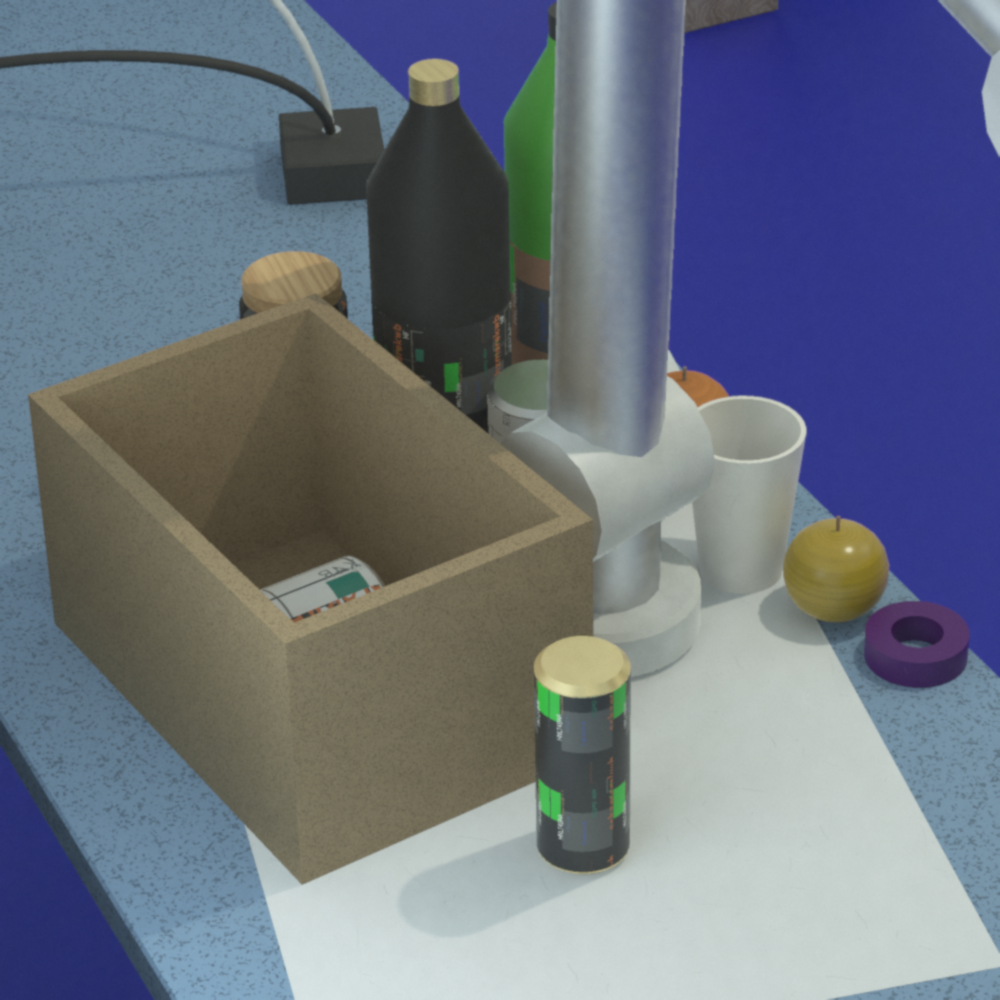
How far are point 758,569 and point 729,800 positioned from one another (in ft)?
0.67

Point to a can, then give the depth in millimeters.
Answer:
(582, 754), 1845 millimeters

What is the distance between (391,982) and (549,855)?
126 mm

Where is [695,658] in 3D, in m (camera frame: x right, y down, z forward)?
(0.119, 0.097, 2.062)

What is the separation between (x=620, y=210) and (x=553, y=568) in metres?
0.20

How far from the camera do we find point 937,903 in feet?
6.15

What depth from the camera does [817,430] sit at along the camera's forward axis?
11.387 feet

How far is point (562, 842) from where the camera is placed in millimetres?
1885

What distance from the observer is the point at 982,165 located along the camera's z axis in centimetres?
392.2

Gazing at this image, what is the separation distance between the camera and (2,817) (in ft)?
9.80

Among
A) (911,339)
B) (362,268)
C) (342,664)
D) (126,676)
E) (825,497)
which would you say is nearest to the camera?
(342,664)

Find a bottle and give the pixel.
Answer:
[441,246]

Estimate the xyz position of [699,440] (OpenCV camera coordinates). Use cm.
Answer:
(11.9, -3.5, 201.1)

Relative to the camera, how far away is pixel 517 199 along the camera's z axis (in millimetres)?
2146

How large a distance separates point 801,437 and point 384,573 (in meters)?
0.28

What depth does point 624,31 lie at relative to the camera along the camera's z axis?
181.1 centimetres

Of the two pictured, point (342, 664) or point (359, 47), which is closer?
point (342, 664)

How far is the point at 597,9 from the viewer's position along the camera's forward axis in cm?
180.6

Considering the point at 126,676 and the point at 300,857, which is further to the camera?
the point at 126,676
